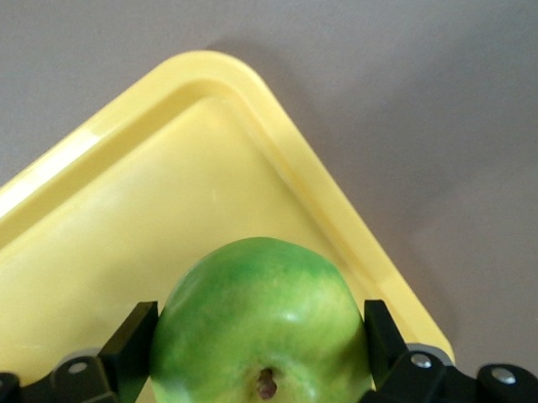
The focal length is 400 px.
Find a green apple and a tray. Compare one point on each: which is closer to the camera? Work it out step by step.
Green apple: at (260, 330), depth ≈ 12.6 cm
Tray: at (195, 163), depth ≈ 23.2 cm
Compare the depths: 12.6 < 23.2
Closer: green apple
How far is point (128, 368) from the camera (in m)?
0.122
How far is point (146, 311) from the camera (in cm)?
14.1
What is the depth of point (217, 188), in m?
0.237
